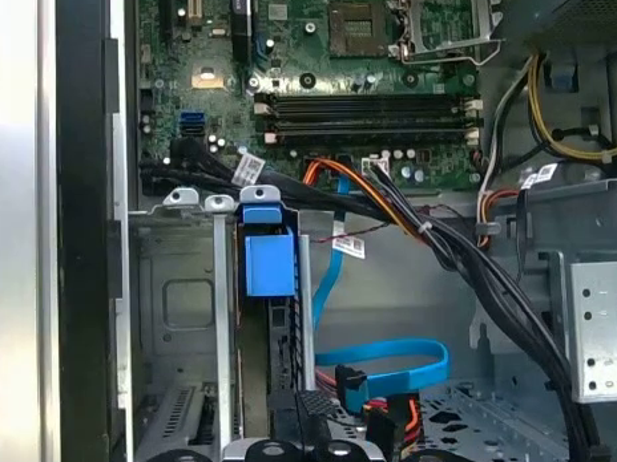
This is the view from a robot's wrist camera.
Input: Tell me how far into the scene the disk at x=269, y=266 sits, measured from the camera. (in centimetres) Roughly is fine. Return JSON.
Output: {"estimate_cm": 23}
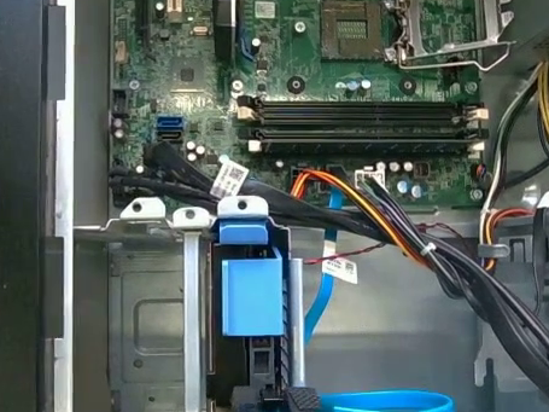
Input: Tell me how far into the scene the disk at x=250, y=290 sits, measured from the camera. (in centimetres) Roughly is fine. Return JSON.
Output: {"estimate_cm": 16}
